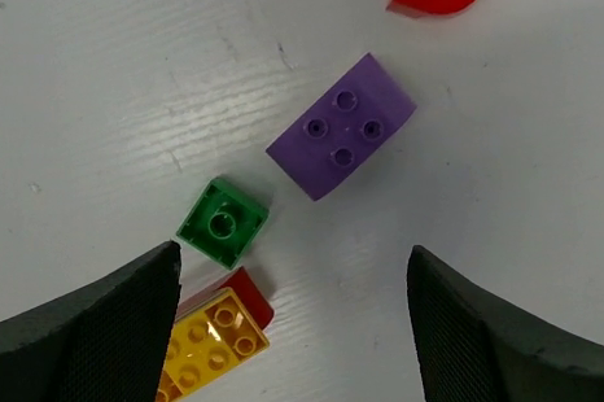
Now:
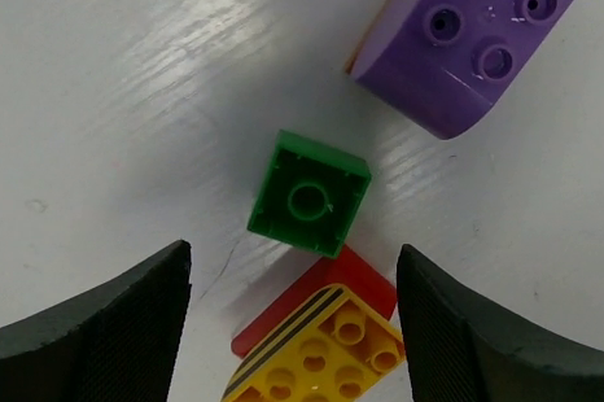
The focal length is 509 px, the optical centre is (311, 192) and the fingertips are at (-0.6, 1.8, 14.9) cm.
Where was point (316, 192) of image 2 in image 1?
[228, 220]
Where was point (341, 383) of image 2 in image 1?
[210, 357]
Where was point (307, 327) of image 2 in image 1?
[198, 311]
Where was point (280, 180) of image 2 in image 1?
[206, 206]
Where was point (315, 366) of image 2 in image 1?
[195, 338]
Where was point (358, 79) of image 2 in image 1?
[267, 152]
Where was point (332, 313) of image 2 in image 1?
[216, 303]
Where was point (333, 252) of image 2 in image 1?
[231, 264]
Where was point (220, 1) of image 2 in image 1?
[200, 86]
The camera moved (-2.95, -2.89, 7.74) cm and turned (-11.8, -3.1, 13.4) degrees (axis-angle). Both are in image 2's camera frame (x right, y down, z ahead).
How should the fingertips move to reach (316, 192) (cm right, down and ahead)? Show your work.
Same point in image 1: (228, 220)
Lens distortion: small
Corrected for the turn = (228, 220) rotated by (11.8, 3.1, -13.4) degrees = (252, 131)
Disparity in x = 252 − 316 = -64 px
Pixels from centre = 252 − 311 = -59 px
Depth = (focal length × move right − pixels from centre × move ahead) / disparity = (509 × (-2.95) − (-59) × 7.74) / (-64) = (-1501.55 − (-456.66)) / (-64) = -1044.89 / (-64) = 16.3 cm
Right of the camera = (x − centre x) × depth / focal length = (316 − 311) × 16.3 / 509 = 0.2 cm
Down from the camera = (y − centre y) × depth / focal length = (192 − 192) × 16.3 / 509 = 0.0 cm
Offset = (right, down, depth) − fingertips = (0.2, 0.0, 16.3) − (-0.6, 1.8, 14.9) = (0.8, -1.8, 1.4) cm
Is that point where the fingertips would close? no
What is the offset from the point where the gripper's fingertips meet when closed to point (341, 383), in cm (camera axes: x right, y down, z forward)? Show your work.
Same point in image 1: (210, 357)
Lens distortion: small
Corrected for the turn = (210, 357) rotated by (11.8, 3.1, -13.4) degrees = (269, 262)
Disparity in y = 262 − 383 = -121 px
Pixels from centre = 262 − 192 = 70 px
Depth = (focal length × move down − pixels from centre × move ahead) / disparity = (509 × (-2.89) − 70 × 7.74) / (-121) = (-1471.01 − 541.8) / (-121) = -2012.81 / (-121) = 16.6 cm
Right of the camera = (x − centre x) × depth / focal length = (341 − 311) × 16.6 / 509 = 1.0 cm
Down from the camera = (y − centre y) × depth / focal length = (383 − 192) × 16.6 / 509 = 6.2 cm
Offset = (right, down, depth) − fingertips = (1.0, 6.2, 16.6) − (-0.6, 1.8, 14.9) = (1.6, 4.4, 1.7) cm
Is that point where the fingertips would close? no
